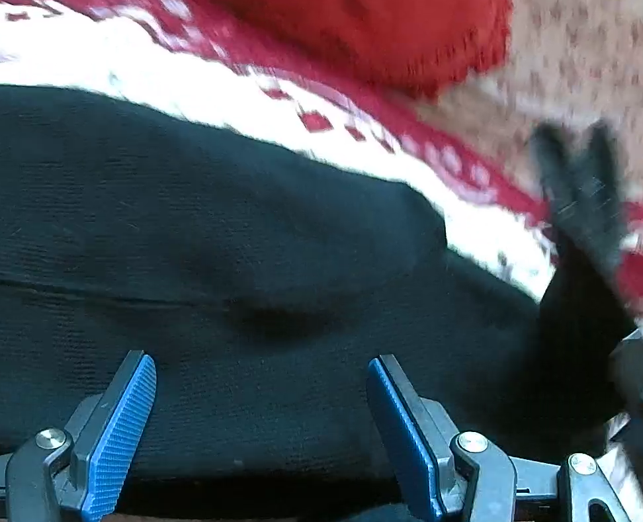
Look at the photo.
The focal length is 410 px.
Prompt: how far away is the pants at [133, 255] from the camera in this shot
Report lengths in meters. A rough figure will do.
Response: Around 0.12 m

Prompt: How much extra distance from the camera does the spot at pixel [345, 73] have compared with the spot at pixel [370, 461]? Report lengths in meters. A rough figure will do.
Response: Around 0.24 m

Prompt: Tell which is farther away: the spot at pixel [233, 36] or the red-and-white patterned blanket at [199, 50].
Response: The spot at pixel [233, 36]

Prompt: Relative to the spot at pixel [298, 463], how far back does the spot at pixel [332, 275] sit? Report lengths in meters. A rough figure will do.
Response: Around 0.04 m

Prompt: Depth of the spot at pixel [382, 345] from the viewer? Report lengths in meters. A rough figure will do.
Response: Around 0.16 m

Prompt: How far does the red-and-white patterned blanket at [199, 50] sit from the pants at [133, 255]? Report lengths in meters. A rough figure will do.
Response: Around 0.19 m

